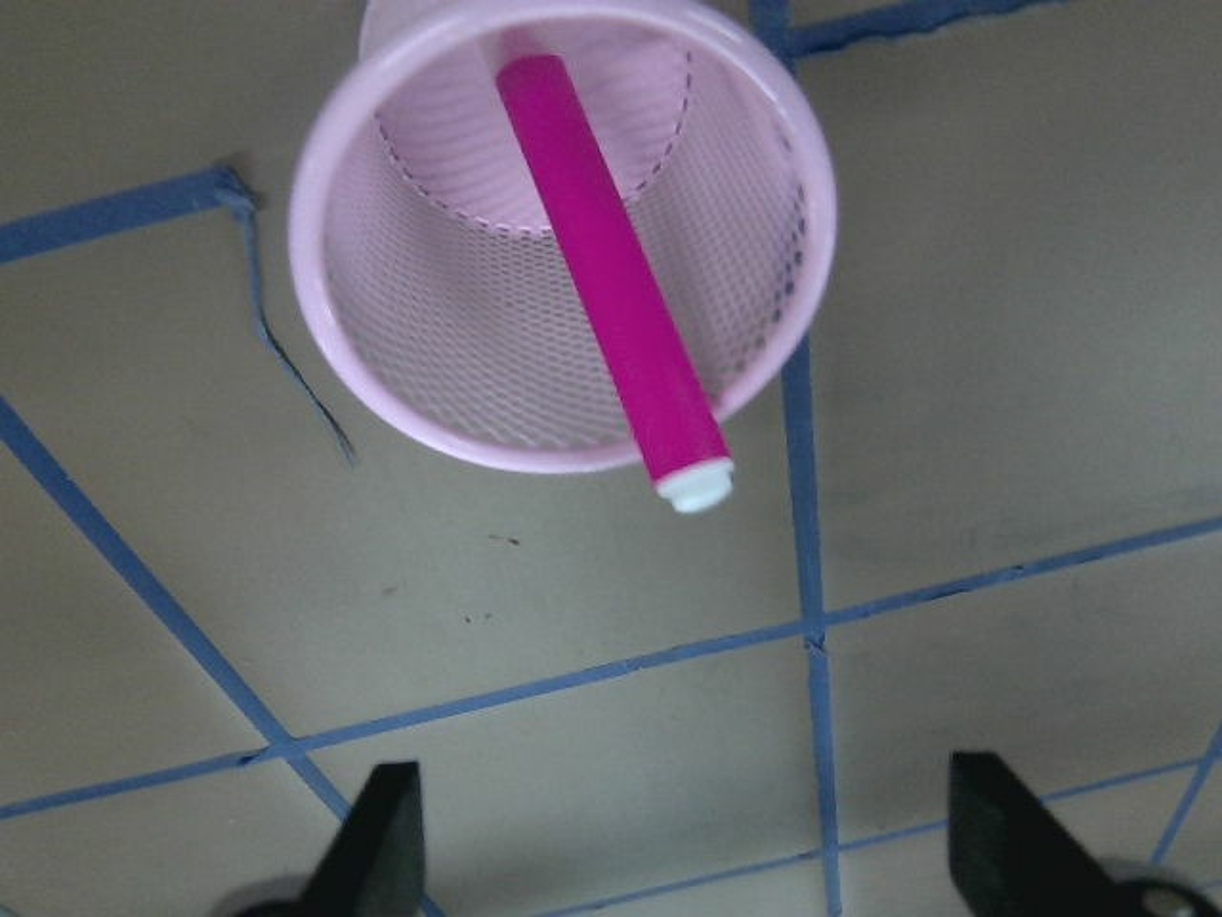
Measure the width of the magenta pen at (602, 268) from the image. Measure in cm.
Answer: 1.4
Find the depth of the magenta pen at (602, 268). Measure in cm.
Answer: 15.9
